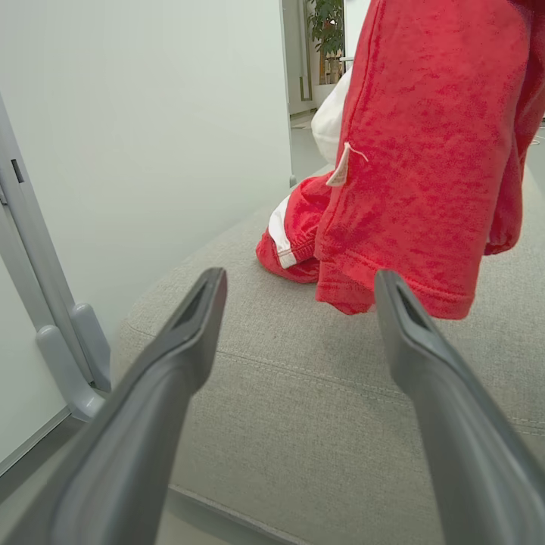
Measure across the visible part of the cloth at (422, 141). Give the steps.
Real size ≈ 11.3 cm
Opposite edges: (344, 105), (520, 187)
Size in the image = √((520 - 344)² + (187 - 105)²) = 194 px
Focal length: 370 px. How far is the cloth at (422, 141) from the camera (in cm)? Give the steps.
Distance = focal length × real size / size in the image = 370 × 11.3 / 194 = 21.6 cm
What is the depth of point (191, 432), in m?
0.386
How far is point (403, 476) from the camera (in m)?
0.294
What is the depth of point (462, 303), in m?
0.202
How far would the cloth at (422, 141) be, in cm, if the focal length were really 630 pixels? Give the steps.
Distance = focal length × real size / size in the image = 630 × 11.3 / 194 = 36.7 cm
